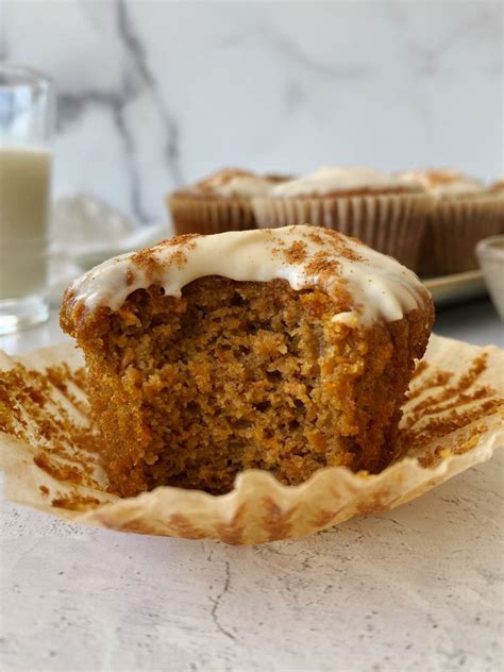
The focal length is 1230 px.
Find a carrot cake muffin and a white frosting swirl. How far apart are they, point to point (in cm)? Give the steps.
Carrot cake muffin: at (246, 356), depth ~ 25.6 cm
White frosting swirl: at (261, 264), depth ~ 25.0 cm
Offset in the image plane ~ 1.9 cm
Depth offset = 25.6 - 25.0 = 0.6 cm
Total distance = sqrt(offset in the image plane**2 + depth offset**2) = sqrt(1.9**2 + 0.6**2) = 2.0 cm
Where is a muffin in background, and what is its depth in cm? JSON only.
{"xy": [352, 208], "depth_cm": 43.2}
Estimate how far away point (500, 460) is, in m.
0.272
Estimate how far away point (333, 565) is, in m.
0.229
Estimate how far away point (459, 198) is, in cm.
49.7
